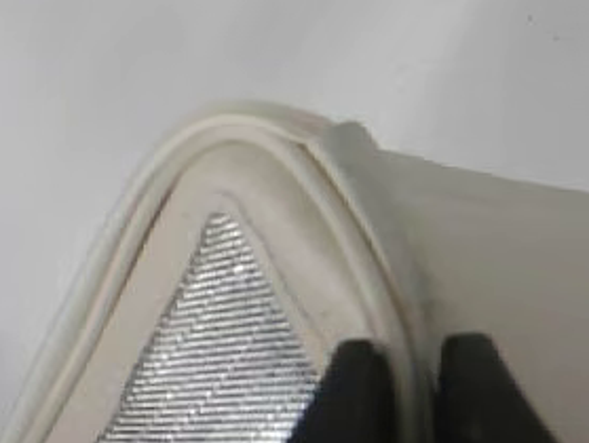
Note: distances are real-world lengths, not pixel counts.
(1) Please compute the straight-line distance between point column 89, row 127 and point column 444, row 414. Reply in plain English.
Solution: About 300 mm apart.
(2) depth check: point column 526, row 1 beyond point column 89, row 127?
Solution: No.
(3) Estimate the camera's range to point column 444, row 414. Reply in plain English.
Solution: It's about 98 mm away.
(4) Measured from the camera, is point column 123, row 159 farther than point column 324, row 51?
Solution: Yes.
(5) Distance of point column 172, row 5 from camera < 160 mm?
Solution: No.
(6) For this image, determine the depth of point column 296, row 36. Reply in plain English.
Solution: The depth is 298 mm.
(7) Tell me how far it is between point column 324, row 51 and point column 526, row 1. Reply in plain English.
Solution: Estimated: 70 mm.
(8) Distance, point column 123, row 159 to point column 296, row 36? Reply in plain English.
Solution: Around 92 mm, point to point.
